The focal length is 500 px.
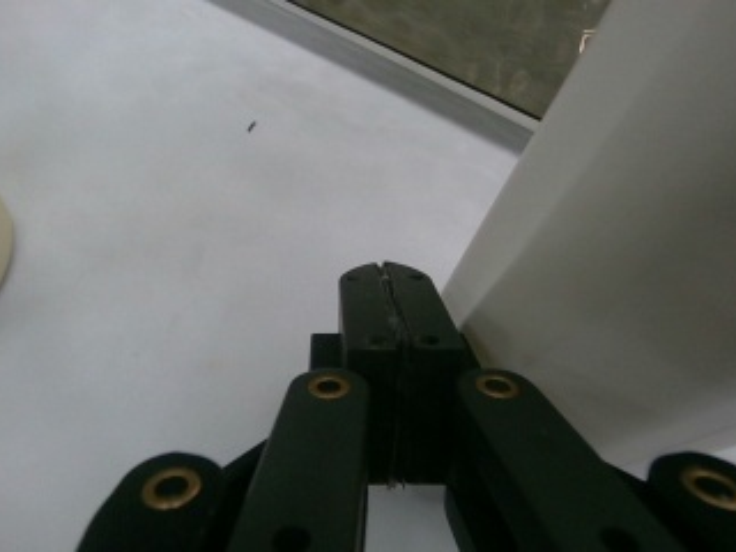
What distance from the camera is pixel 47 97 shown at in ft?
0.60

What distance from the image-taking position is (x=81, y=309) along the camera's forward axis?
0.14 m

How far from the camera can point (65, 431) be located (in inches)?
4.90

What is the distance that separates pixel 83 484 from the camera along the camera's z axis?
0.12 m

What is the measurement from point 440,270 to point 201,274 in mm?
77

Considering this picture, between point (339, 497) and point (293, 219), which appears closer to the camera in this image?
point (339, 497)

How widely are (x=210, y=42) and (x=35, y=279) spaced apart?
12.8 cm

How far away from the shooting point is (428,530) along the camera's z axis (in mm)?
126

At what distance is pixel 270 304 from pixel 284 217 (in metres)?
0.03

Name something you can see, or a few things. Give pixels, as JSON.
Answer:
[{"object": "white bottle", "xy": [656, 231]}]

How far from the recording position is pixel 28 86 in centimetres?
18.6

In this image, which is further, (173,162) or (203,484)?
(173,162)

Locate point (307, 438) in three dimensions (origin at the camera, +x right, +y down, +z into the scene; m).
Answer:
(-0.008, 0.020, 0.062)

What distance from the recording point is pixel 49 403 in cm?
12.7

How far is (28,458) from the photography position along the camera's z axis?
12.0 cm

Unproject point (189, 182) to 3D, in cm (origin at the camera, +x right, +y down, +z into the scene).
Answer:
(-6.3, -3.3, 17.2)

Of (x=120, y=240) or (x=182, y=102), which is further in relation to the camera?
(x=182, y=102)

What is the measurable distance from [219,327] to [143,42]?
142 mm
